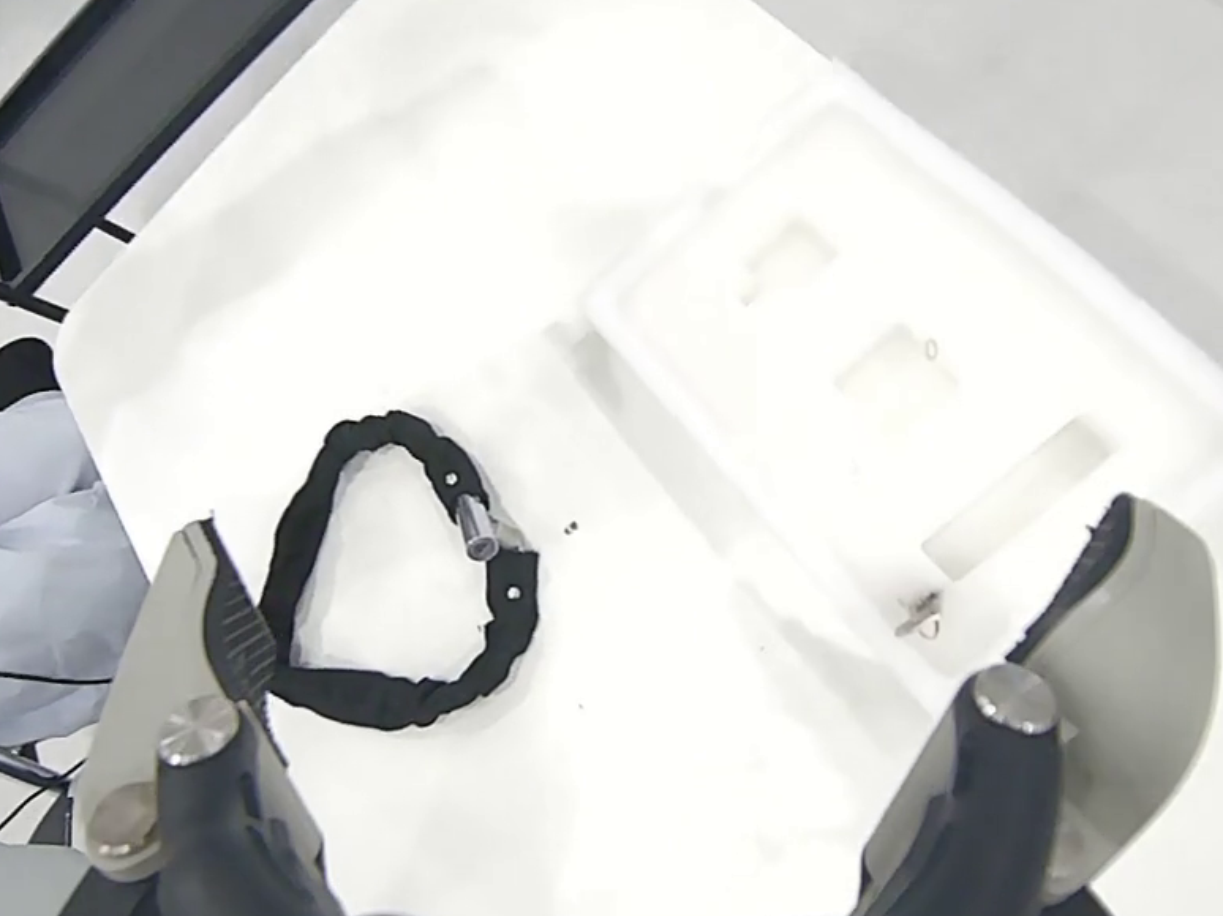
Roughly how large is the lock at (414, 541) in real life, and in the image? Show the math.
True size ≈ 18.8 cm
Opposite edges: (371, 729), (440, 433)
Apparent size = √((440 - 371)² + (729 - 433)²) = 304 px
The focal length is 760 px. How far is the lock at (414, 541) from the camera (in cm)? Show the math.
Depth = focal length · true size / apparent size = 760 · 18.8 / 304 = 47.0 cm
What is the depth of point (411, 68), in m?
0.569
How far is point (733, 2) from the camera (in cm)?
49.0
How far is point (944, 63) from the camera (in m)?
1.090
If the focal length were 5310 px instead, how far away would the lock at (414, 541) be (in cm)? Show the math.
Depth = focal length · true size / apparent size = 5310 · 18.8 / 304 = 328.4 cm
